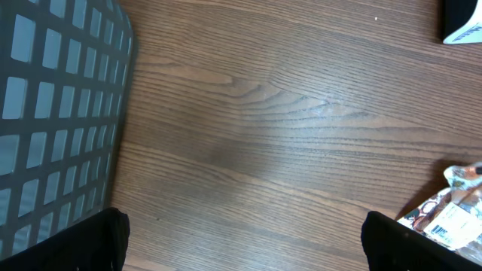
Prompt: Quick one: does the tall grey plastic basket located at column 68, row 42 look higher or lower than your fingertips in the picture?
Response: higher

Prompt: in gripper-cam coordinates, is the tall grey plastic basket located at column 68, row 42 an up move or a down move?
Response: up

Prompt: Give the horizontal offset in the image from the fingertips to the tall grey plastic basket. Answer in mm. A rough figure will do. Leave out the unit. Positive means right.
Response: -136

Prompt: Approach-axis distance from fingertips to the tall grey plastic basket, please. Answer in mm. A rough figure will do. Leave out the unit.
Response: 131

